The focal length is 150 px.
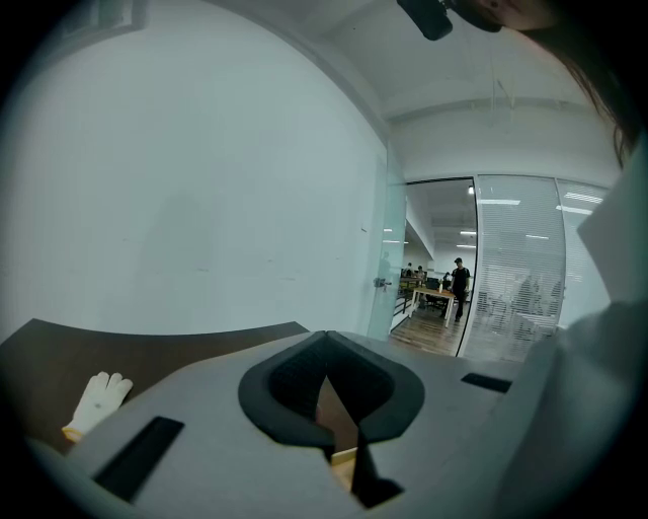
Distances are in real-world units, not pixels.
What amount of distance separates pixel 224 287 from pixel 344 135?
1327 millimetres

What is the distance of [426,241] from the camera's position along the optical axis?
444.2cm

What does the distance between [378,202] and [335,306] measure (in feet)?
3.736

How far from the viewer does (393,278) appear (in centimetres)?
175.9

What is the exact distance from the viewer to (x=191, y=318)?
44.7 centimetres

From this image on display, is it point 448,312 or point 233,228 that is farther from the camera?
point 448,312

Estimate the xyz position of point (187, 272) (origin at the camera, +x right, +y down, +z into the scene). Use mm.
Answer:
(-492, 42, 435)

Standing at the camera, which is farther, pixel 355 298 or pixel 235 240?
pixel 355 298

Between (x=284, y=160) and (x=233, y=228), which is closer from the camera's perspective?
(x=233, y=228)

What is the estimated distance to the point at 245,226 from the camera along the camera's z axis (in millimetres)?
589

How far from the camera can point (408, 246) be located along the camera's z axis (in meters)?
4.911

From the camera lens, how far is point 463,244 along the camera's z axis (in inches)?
162.29

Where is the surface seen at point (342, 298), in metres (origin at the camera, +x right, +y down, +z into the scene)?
(0.124, 0.300, 1.180)

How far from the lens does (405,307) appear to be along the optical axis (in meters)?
4.333

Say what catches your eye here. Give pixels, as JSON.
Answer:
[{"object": "container", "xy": [344, 469]}]

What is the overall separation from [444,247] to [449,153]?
12.440 feet

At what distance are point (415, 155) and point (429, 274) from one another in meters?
4.122

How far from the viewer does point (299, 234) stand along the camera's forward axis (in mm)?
810
